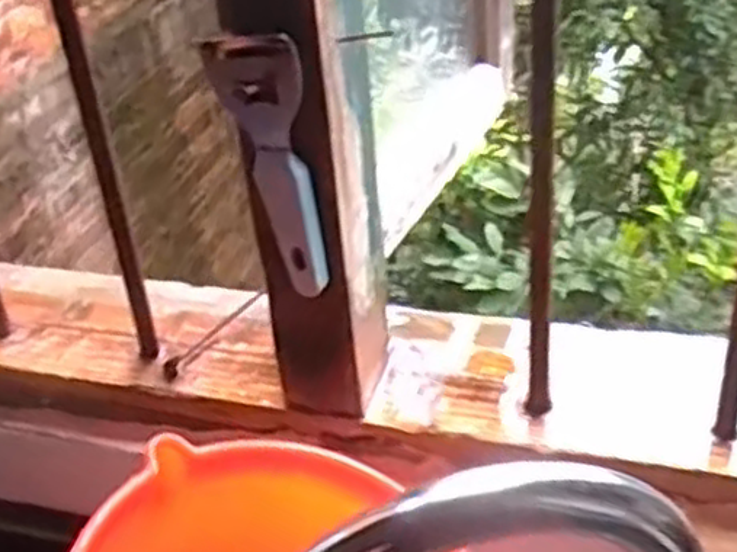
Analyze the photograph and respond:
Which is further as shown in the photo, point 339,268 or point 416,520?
point 339,268

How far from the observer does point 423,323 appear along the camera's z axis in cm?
77.7

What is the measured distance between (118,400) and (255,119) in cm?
24.3

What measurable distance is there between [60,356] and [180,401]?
0.10 m

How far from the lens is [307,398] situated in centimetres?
58.4

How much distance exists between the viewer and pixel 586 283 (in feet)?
9.29

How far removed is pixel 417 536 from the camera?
300mm

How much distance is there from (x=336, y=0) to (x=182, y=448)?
23.1 cm

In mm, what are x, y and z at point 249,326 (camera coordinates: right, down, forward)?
(-83, 35, 668)

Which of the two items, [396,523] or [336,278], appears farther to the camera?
[336,278]

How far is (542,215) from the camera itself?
20.30 inches

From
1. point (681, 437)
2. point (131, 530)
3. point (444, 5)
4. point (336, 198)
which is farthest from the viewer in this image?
point (444, 5)

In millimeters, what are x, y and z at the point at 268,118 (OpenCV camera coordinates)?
(-51, -80, 486)

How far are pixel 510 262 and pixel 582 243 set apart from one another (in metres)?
0.22

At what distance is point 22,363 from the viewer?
25.88 inches

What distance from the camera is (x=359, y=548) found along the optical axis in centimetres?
30.0

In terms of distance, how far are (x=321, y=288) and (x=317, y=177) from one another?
0.06 meters

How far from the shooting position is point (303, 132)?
19.19 inches

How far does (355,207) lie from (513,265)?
2409mm

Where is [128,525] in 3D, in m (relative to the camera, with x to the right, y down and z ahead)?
(-0.112, 0.116, 0.445)

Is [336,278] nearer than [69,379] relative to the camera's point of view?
Yes

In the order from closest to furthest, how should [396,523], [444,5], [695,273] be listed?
[396,523], [444,5], [695,273]

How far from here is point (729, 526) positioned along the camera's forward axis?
20.81 inches
